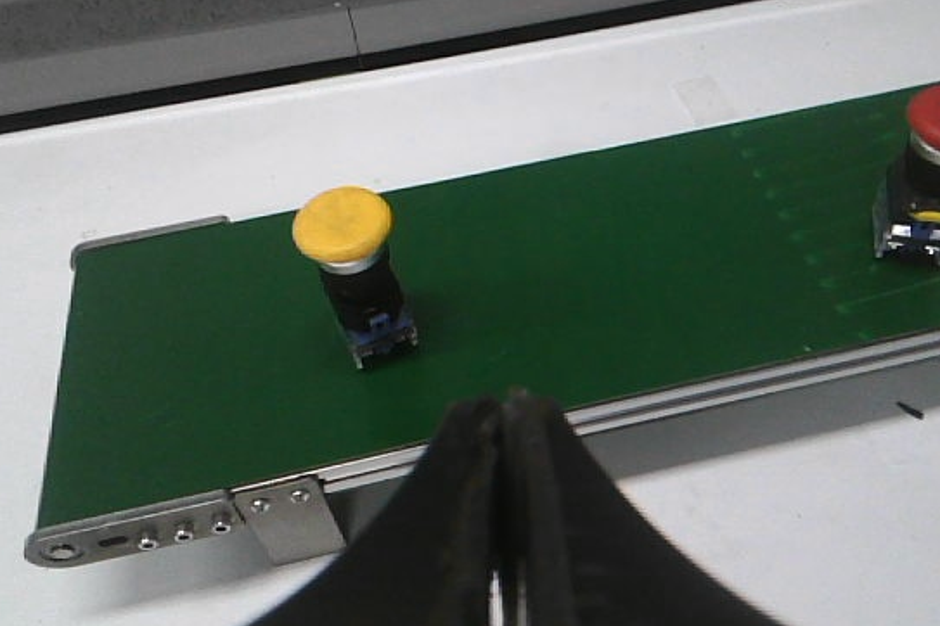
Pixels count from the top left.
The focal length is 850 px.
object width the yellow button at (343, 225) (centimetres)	3.6
